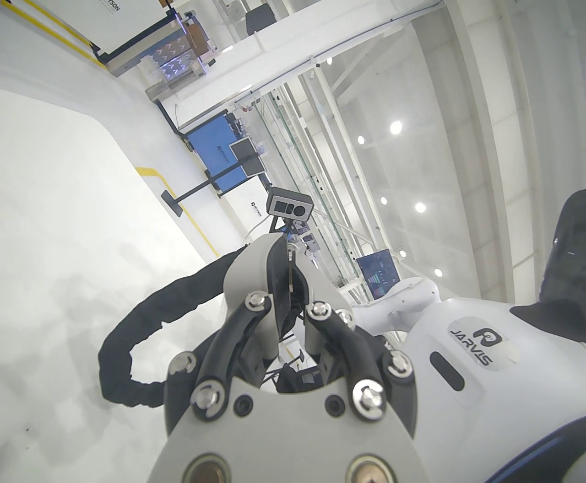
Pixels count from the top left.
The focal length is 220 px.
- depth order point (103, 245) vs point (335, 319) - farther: point (103, 245)
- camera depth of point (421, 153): 409 cm
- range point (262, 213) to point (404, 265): 353 cm
